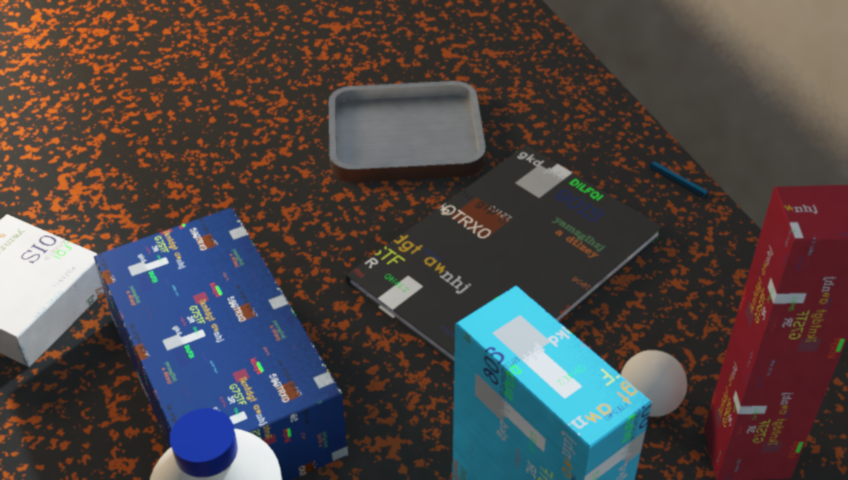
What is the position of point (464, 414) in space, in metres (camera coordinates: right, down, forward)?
(0.020, 0.087, 0.565)

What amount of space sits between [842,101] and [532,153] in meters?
0.364

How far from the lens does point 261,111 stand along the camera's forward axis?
0.902 metres

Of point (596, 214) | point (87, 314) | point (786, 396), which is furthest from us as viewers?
point (596, 214)

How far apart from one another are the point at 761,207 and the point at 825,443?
1.871 ft

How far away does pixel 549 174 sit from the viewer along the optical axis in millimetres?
833

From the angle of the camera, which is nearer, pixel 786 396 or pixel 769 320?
pixel 769 320

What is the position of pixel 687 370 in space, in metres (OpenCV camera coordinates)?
(0.167, 0.083, 0.717)

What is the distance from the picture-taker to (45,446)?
0.680m

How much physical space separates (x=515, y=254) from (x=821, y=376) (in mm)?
243

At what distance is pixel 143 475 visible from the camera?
0.665 meters

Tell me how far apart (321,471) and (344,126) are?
0.312 m

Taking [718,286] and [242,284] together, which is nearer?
[242,284]

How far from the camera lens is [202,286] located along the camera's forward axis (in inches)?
27.03

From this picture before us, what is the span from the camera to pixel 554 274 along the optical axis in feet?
2.502

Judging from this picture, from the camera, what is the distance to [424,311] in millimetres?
740

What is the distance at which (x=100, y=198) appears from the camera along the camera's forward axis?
83.2cm
